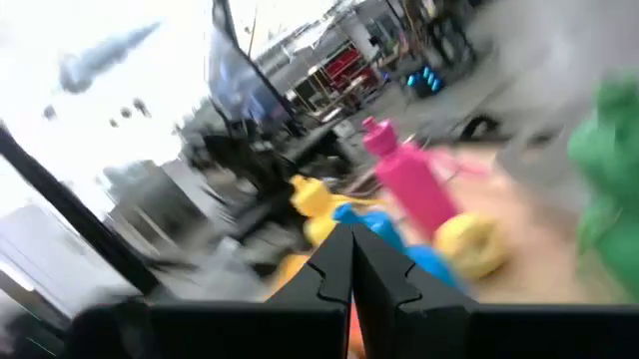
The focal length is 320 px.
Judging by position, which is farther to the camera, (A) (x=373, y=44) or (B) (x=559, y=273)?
(A) (x=373, y=44)

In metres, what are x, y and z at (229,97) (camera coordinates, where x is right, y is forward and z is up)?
(-0.415, 1.478, 0.385)

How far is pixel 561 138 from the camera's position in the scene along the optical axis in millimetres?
391

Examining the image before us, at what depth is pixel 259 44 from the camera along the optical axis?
17.969ft

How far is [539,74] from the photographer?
3.087 meters

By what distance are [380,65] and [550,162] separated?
18.471 ft

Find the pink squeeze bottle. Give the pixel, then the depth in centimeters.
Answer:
(409, 179), 44.3 centimeters

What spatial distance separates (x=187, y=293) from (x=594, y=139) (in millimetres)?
749

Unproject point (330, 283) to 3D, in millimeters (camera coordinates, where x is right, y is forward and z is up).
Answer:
(2, 65, -21)

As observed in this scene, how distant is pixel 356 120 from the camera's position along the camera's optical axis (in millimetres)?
6152

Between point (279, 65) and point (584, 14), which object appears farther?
point (279, 65)

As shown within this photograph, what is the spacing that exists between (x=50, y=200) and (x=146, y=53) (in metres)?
4.306

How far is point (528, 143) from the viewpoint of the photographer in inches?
15.45

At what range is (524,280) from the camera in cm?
32.1

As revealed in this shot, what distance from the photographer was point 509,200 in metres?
0.438

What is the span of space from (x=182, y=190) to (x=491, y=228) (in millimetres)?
5820

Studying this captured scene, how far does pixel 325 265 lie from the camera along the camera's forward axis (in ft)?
0.238

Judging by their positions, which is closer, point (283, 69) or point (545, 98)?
point (545, 98)
